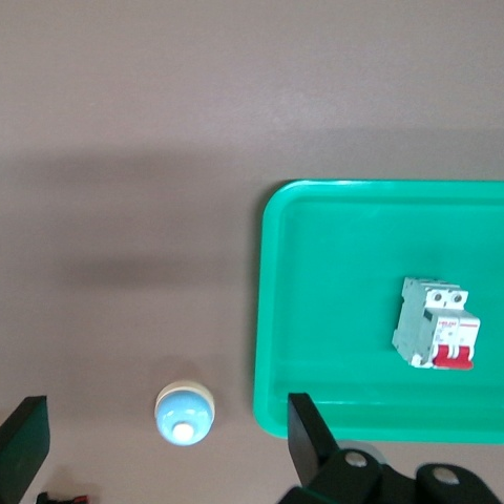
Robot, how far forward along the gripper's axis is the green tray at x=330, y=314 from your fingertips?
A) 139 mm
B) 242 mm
B
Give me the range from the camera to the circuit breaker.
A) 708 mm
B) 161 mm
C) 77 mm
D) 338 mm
D
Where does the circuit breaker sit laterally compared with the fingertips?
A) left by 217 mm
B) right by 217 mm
B
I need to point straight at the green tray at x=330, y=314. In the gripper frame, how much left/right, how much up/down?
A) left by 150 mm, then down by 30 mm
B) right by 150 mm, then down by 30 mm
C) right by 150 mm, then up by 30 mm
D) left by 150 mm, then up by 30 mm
B
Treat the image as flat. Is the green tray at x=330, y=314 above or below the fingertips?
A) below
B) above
B
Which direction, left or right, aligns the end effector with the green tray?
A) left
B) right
B
